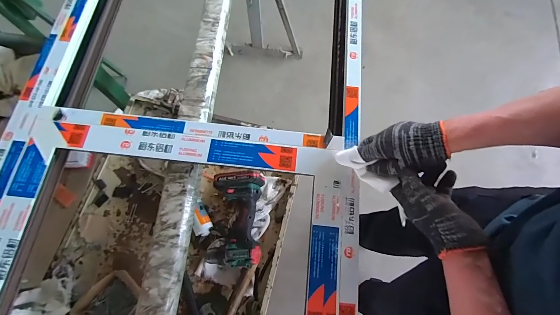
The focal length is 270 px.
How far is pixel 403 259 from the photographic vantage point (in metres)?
1.02

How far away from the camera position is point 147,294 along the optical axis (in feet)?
1.55

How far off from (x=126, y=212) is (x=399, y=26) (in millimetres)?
1837

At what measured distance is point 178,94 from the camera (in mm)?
1500

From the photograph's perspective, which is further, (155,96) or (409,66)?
(409,66)

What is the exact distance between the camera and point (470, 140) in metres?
0.38

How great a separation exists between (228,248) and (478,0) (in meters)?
2.25

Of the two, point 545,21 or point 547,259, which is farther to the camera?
point 545,21

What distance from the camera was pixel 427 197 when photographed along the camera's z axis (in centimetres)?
36.1

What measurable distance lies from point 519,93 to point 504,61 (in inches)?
9.66

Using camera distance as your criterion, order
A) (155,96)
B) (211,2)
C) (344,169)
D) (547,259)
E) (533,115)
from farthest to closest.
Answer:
(155,96)
(211,2)
(344,169)
(533,115)
(547,259)

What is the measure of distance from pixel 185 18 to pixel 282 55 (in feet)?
2.53

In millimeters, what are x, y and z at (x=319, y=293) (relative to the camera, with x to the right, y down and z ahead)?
(61, 209, 418)

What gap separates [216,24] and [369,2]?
1506 millimetres

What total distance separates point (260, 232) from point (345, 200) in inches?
12.93

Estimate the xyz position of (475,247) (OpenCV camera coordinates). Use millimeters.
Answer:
(244, 112, 341)

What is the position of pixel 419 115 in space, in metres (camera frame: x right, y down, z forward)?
(0.791, -0.238, 1.545)

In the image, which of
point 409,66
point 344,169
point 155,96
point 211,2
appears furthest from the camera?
point 409,66

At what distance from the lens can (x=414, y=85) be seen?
1.59 m

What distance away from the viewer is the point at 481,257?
342 millimetres

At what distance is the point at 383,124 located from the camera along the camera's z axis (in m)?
1.53

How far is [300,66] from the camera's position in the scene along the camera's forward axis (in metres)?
1.60

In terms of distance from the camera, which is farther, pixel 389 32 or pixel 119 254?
pixel 389 32
